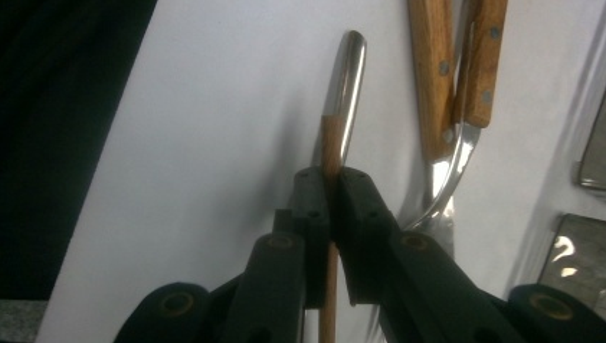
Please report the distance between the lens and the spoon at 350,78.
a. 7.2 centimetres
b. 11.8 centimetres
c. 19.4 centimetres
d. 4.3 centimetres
b. 11.8 centimetres
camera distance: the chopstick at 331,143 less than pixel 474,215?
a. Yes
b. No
a. Yes
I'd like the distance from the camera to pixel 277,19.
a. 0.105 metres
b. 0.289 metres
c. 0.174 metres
a. 0.105 metres
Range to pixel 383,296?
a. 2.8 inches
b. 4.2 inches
a. 2.8 inches
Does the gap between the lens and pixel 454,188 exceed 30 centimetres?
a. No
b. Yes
a. No
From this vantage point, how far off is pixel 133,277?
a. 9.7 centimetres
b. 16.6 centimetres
a. 9.7 centimetres
